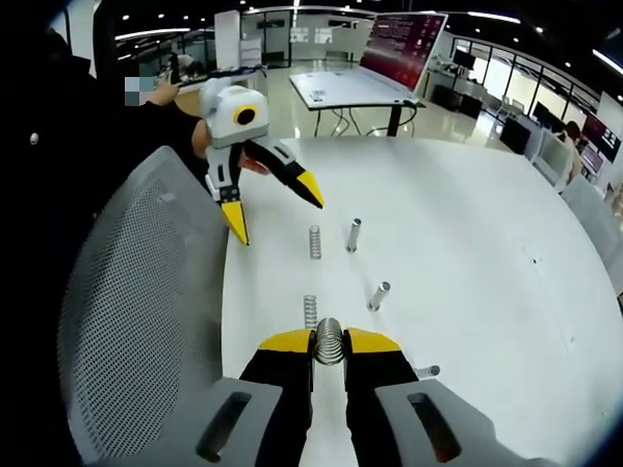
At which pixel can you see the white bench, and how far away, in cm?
(469, 227), 34.8 cm

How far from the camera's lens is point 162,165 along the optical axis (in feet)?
0.802

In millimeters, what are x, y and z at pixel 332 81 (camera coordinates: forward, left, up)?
(491, -51, 410)

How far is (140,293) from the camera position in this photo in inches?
7.12

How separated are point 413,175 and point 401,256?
0.795 feet

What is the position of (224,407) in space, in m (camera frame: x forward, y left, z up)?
(0.044, 0.025, -0.049)

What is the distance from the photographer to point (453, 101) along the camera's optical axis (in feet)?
10.977

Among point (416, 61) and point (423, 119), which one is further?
point (423, 119)

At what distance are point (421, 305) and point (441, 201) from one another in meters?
0.248

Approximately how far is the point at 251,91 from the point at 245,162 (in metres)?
0.112

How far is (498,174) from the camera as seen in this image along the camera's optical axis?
1.627 feet

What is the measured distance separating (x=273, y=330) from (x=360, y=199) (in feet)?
0.890

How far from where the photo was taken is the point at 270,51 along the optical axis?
3.714 metres

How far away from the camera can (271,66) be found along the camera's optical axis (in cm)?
398.6

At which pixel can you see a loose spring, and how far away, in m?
[310, 310], 0.260 m

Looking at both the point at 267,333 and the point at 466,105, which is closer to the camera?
the point at 267,333

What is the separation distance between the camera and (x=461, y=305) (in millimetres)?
249

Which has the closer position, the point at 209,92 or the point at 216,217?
the point at 209,92

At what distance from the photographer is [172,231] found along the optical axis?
0.252m
